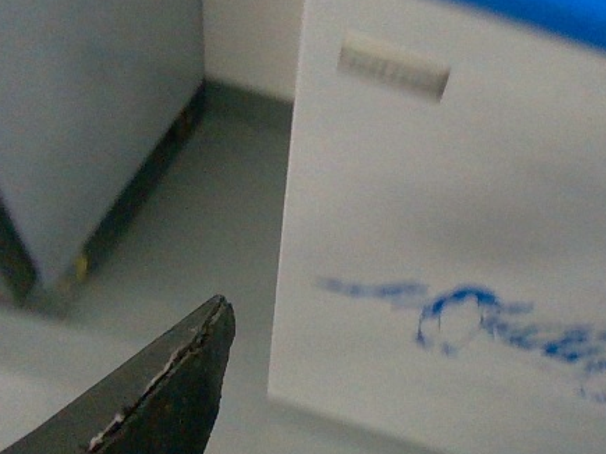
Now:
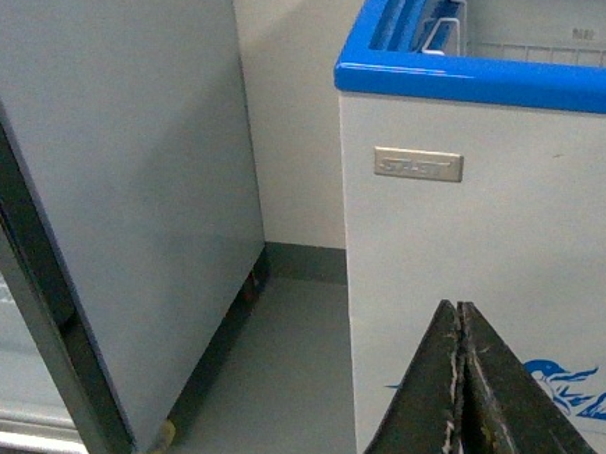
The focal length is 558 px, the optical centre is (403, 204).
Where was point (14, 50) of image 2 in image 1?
out of view
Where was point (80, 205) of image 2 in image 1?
out of view
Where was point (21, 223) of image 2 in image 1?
out of view
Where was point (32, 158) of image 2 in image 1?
out of view
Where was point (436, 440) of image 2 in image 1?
on the gripper
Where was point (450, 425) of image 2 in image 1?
on the gripper
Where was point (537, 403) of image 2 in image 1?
on the gripper
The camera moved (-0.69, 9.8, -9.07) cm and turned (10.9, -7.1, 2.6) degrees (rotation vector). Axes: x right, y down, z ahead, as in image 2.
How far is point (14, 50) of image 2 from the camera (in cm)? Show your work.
Same point in image 1: out of view, so can't triangulate
Depth by eye ≈ 51.0 cm
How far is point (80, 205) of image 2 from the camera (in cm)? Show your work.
Same point in image 1: out of view, so can't triangulate
Depth by eye ≈ 62.1 cm
